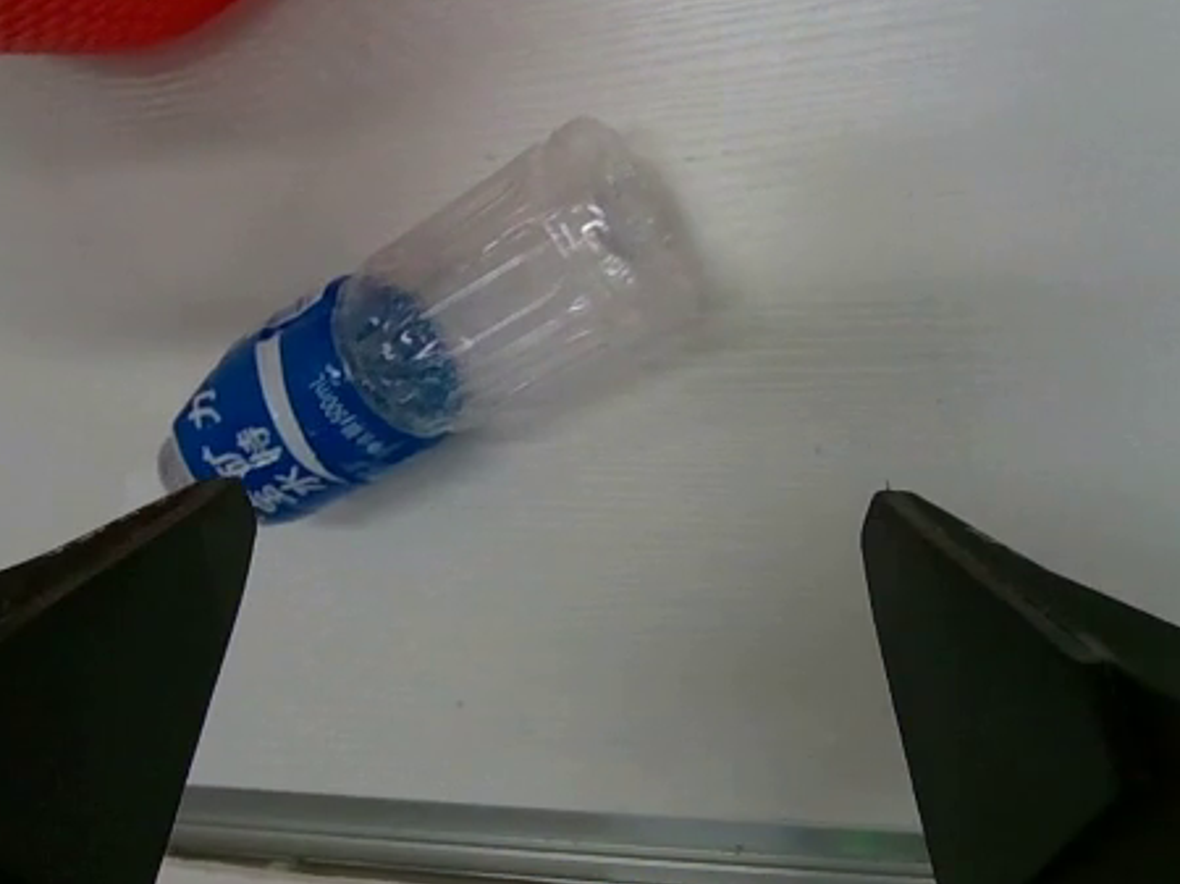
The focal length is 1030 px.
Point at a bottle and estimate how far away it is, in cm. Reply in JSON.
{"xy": [549, 281], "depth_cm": 34.3}
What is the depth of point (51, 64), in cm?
37.1
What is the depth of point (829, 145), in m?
0.31
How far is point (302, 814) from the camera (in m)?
0.41
